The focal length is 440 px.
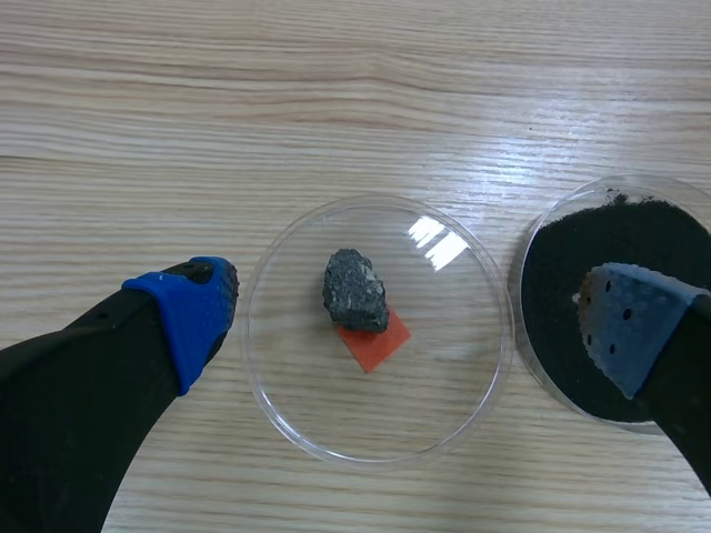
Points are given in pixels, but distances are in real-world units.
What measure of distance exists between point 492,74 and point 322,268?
0.341 ft

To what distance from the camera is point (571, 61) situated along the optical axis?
177mm

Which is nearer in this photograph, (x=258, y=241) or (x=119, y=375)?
(x=119, y=375)

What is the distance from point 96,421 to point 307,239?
103 mm

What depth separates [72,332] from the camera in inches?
2.62

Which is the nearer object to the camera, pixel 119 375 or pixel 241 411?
pixel 119 375

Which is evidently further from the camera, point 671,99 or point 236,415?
point 671,99

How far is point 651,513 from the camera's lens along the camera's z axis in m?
0.154

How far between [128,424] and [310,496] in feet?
0.300

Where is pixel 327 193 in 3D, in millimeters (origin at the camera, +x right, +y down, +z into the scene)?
(-12, -30, 165)

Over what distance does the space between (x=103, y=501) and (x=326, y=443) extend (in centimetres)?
8.9

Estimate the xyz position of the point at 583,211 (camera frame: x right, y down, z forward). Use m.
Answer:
(0.087, -0.024, 0.168)

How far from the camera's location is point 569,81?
176mm

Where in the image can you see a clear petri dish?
(439,383)

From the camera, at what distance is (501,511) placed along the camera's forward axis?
5.99 inches

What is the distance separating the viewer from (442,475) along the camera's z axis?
0.153 meters

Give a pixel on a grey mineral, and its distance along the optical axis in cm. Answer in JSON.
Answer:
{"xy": [356, 291], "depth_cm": 13.8}

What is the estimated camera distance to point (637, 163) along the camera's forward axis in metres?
0.172

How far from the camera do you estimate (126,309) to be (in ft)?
0.258
